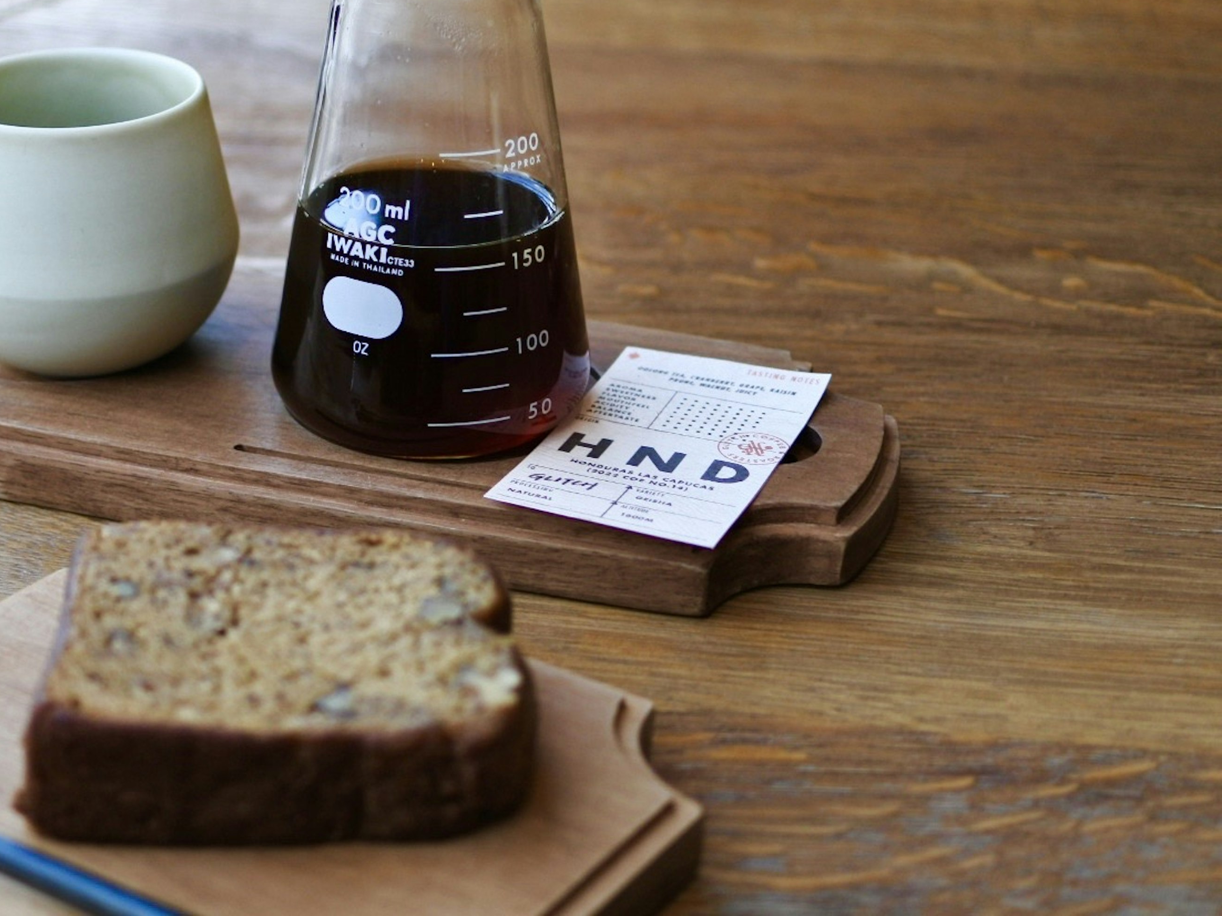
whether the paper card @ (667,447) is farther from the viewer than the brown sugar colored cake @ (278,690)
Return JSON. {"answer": true}
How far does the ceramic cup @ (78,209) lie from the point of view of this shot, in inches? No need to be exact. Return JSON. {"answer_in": 23}
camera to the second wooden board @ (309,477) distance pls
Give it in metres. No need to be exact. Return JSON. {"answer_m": 0.57}
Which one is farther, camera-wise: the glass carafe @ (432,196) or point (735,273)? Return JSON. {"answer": "point (735,273)"}
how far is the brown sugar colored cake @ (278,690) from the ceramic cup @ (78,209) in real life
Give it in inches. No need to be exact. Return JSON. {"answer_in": 6}
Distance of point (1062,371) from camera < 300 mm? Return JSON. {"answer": false}
